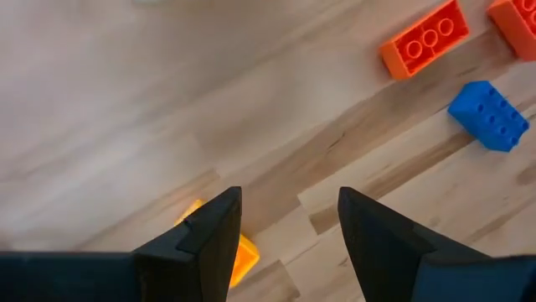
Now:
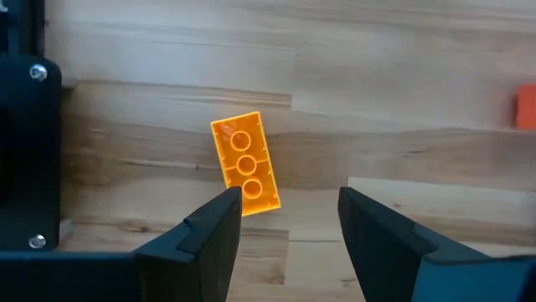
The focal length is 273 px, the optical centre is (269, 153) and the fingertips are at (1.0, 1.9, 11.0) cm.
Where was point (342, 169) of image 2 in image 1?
[287, 193]
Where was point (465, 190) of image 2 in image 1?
[387, 146]
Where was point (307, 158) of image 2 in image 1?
[258, 203]
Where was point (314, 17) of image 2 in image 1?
[189, 99]
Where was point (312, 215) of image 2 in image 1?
[289, 237]
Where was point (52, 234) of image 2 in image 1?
out of view
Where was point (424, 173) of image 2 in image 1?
[350, 154]
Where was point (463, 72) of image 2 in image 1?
[331, 63]
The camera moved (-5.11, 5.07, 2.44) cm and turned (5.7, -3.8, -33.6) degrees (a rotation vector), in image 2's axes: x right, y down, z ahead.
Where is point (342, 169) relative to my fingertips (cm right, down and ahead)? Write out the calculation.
In image 1: (287, 193)
Lens distortion: small
Without the rotation = (287, 193) rotated by (-5.7, 3.8, 33.6) degrees = (271, 229)
Shift in x = 271 − 342 = -71 px
Pixels from centre = 271 − 269 = 2 px
Depth = (focal length × move right − pixels from centre × move ahead) ÷ shift = (273 × (-5.11) − 2 × 2.44) ÷ (-71) = (-1395.03 − 4.88) ÷ (-71) = -1399.91 ÷ (-71) = 19.7 cm
Right of the camera = (x − centre x) × depth ÷ focal length = (342 − 269) × 19.7 ÷ 273 = 5.3 cm
Down from the camera = (y − centre y) × depth ÷ focal length = (169 − 153) × 19.7 ÷ 273 = 1.2 cm
From the fingertips = (right, down, depth) − fingertips = (5.3, 1.2, 19.7) − (1.0, 1.9, 11.0) = (4.3, -0.7, 8.7) cm
Would closing now pinch that exact spot? no
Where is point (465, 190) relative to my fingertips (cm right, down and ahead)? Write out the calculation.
In image 1: (387, 146)
Lens distortion: small
Without the rotation = (387, 146) rotated by (-5.7, 3.8, 33.6) degrees = (385, 247)
Shift in x = 385 − 465 = -80 px
Pixels from centre = 385 − 269 = 116 px
Depth = (focal length × move right − pixels from centre × move ahead) ÷ shift = (273 × (-5.11) − 116 × 2.44) ÷ (-80) = (-1395.03 − 283.04) ÷ (-80) = -1678.07 ÷ (-80) = 21.0 cm
Right of the camera ≈ 15.3 cm
Down from the camera ≈ 2.9 cm
From the fingertips = (right, down, depth) − fingertips = (15.3, 2.9, 21.0) − (1.0, 1.9, 11.0) = (14.3, 1.0, 10.0) cm
Would closing now pinch that exact spot? no
